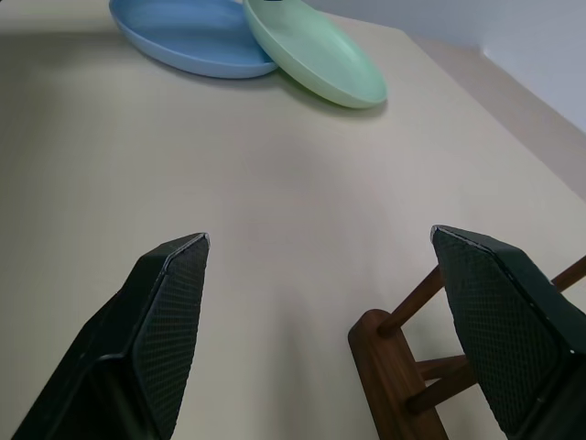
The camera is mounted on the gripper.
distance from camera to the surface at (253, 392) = 6.8 inches
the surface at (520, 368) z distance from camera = 2.6 inches
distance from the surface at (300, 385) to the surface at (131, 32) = 12.4 inches
